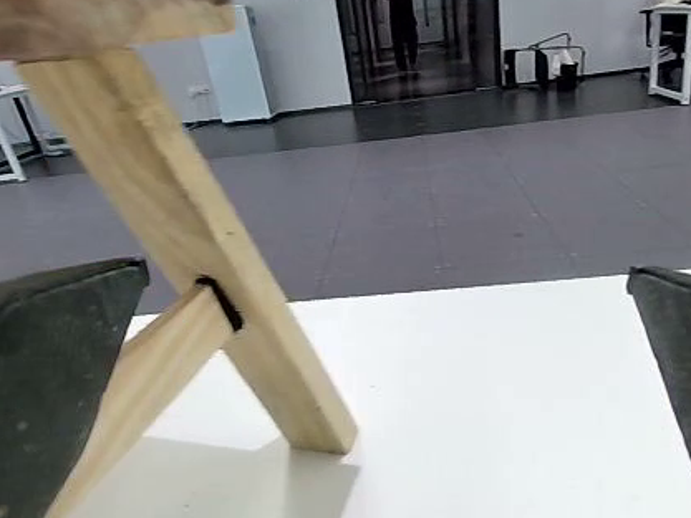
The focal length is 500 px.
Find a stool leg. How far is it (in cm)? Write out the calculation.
Pixel: (179, 263)
Endpoints: (164, 273), (240, 220)
Size in the image = √((240 - 164)² + (273 - 220)²) = 93 px
Physical size ≈ 4.0 cm
Distance = focal length × physical size / size in the image = 500 × 4.0 / 93 = 21.5 cm
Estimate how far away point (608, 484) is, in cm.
22.6
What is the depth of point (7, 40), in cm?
11.4
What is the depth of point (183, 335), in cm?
18.6
